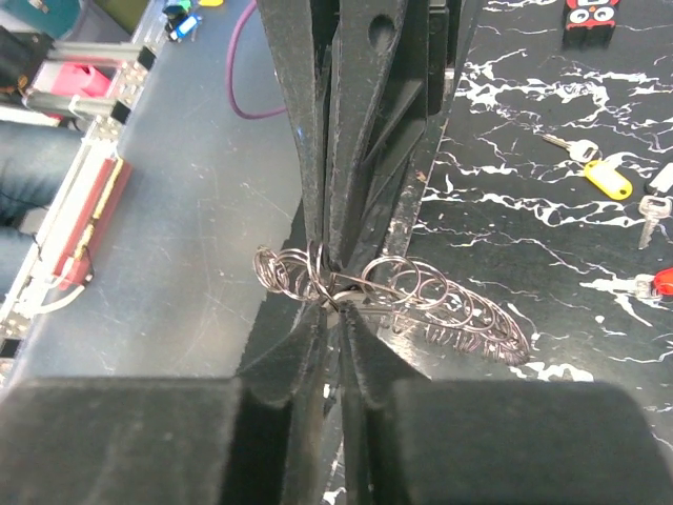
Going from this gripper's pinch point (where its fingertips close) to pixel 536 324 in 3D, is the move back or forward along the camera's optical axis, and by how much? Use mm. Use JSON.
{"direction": "forward", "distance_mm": 245}

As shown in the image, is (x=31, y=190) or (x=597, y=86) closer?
(x=597, y=86)

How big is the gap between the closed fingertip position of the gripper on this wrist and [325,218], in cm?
3.4

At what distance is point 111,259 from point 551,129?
615 mm

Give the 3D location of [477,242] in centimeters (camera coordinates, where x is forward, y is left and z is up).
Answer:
(43.6, -14.9, 1.5)

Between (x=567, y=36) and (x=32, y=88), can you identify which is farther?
(x=32, y=88)

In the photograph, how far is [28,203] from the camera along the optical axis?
0.806m

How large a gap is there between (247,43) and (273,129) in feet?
0.595

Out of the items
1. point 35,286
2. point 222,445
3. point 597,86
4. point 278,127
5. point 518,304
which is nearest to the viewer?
point 222,445

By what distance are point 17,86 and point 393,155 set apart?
0.915m

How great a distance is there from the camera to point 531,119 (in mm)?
452

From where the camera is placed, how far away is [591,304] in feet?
1.256

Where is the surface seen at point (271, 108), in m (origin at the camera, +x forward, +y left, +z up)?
(0.590, 0.094, 0.212)

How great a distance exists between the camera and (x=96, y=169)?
652 millimetres

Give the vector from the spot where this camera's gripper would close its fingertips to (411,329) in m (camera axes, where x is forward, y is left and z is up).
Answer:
(0.285, -0.080, -0.057)

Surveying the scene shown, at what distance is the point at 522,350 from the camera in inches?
15.39

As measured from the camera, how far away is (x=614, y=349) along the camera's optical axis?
1.203 feet

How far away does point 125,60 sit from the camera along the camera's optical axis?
0.722 m

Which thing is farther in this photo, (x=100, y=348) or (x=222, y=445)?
(x=100, y=348)

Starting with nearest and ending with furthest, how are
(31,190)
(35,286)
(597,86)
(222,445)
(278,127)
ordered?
(222,445), (597,86), (278,127), (35,286), (31,190)

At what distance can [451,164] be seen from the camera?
1.543 feet

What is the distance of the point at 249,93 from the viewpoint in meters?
0.614

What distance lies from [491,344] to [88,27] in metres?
2.209

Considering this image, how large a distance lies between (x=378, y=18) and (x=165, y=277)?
0.528 metres

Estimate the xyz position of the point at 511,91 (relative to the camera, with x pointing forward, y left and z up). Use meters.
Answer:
(0.470, -0.200, 0.190)

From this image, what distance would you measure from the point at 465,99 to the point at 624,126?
16.7 cm

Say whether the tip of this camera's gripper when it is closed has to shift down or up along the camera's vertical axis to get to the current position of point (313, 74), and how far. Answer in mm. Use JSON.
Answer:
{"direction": "up", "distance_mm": 77}
